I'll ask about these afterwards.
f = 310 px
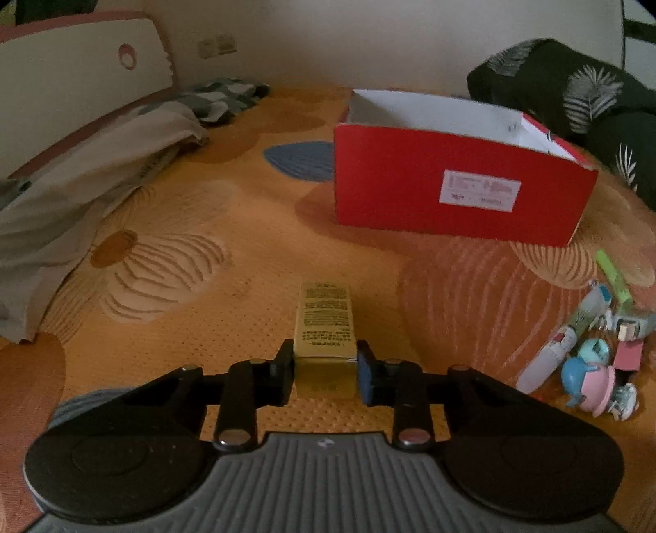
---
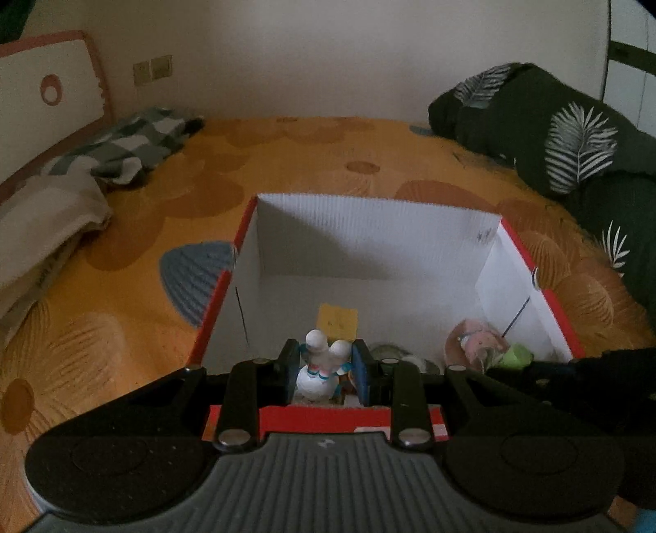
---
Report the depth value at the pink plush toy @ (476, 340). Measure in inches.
It's 10.5 inches away.
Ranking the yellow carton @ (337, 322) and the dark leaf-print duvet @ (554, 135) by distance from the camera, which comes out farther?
It would be the dark leaf-print duvet.
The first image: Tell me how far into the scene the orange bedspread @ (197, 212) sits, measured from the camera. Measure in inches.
14.1 inches from the camera.
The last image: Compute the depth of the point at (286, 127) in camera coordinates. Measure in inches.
I'd say 34.7 inches.
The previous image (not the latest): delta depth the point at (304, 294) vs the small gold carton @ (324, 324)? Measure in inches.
0.9 inches more distance.
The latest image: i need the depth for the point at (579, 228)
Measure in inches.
About 19.4 inches.
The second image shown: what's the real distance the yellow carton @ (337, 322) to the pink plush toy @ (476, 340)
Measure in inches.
Best guess: 5.7 inches.
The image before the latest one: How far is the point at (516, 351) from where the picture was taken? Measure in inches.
I'd say 7.0 inches.
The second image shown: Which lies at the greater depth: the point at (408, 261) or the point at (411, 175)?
The point at (411, 175) sits farther back.
